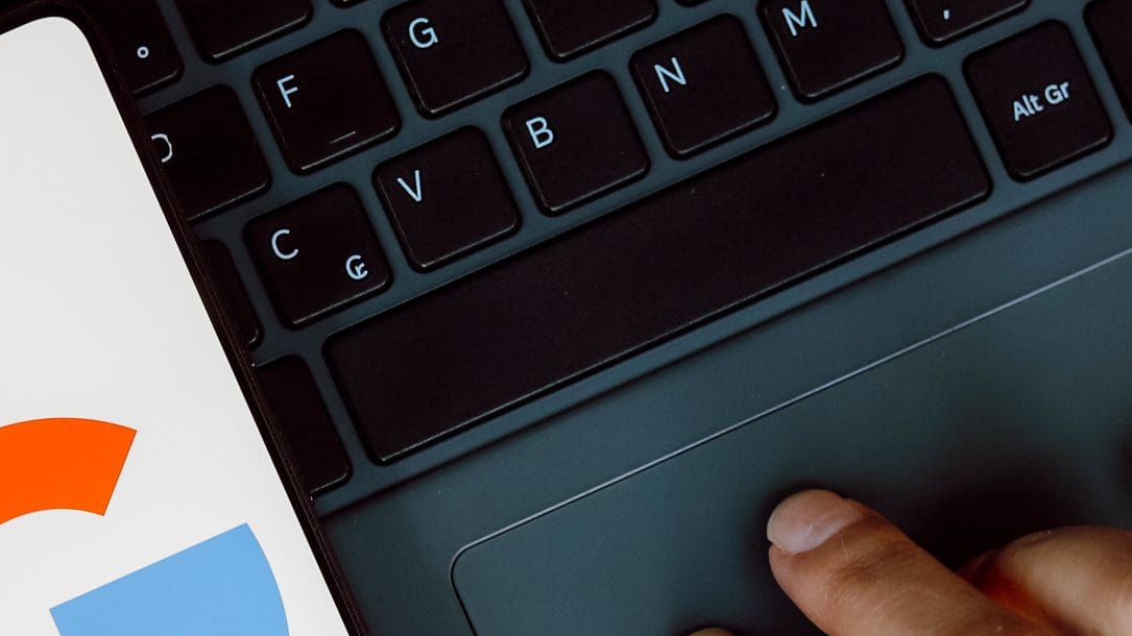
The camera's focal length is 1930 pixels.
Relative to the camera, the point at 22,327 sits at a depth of 26.5 centimeters.
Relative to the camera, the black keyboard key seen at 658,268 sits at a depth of 26.3 centimeters.
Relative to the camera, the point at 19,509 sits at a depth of 26.3 centimeters.
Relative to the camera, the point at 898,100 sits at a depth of 26.2 centimeters.
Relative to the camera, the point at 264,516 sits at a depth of 26.2 centimeters.
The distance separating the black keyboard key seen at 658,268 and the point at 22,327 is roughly 8.7 centimeters.
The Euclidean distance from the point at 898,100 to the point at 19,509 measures 13.2 centimeters.
